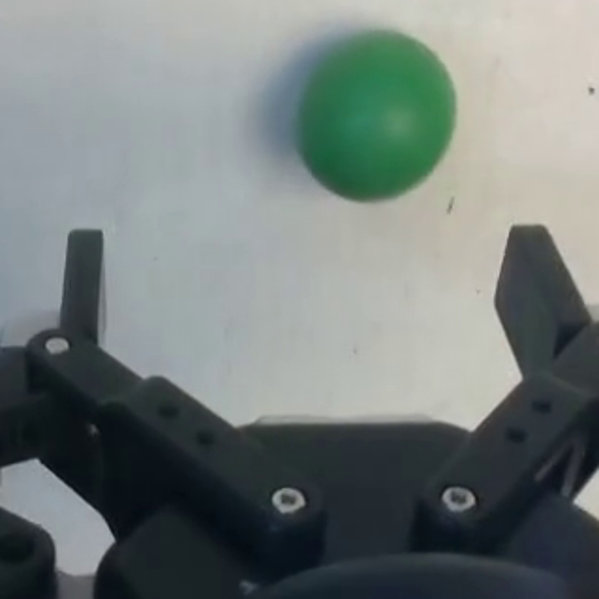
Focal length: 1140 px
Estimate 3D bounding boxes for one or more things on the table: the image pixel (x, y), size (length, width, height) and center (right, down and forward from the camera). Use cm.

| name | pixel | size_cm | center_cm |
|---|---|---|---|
| green ball | [376, 115] | [4.0, 3.6, 4.0] | [1.8, -5.3, 32.1] |

